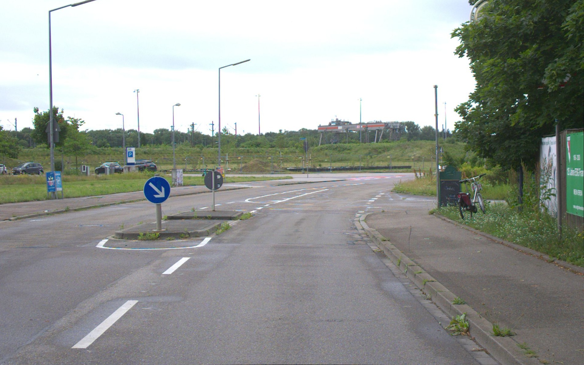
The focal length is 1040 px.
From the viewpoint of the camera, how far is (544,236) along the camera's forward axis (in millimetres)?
16954

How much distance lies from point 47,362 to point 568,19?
964 centimetres

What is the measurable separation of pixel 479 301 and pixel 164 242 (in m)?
12.0

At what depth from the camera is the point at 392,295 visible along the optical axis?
41.9 ft

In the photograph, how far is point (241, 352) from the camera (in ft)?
29.0

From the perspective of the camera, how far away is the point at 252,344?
9.14m

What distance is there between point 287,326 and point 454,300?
7.08ft

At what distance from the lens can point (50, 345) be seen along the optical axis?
29.4 ft

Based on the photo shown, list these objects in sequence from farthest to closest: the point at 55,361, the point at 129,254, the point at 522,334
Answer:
the point at 129,254 → the point at 522,334 → the point at 55,361

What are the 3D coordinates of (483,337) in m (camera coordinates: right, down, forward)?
(1.69, 1.38, 9.11)

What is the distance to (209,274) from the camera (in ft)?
49.2

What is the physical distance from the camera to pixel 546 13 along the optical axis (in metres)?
15.1

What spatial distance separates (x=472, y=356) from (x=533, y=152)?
49.1 ft

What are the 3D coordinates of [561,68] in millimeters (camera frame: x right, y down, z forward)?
(4227, -1703, 16240)

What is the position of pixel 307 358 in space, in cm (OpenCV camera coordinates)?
(14, 145, 849)

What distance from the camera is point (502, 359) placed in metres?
8.21

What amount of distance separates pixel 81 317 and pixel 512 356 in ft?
15.5

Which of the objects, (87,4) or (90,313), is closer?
(90,313)

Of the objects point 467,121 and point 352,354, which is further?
point 467,121

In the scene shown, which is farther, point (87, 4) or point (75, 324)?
point (87, 4)

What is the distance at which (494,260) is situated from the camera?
15640 millimetres

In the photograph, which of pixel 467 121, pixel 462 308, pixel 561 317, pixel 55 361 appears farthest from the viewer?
pixel 467 121

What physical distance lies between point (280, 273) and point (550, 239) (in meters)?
4.55
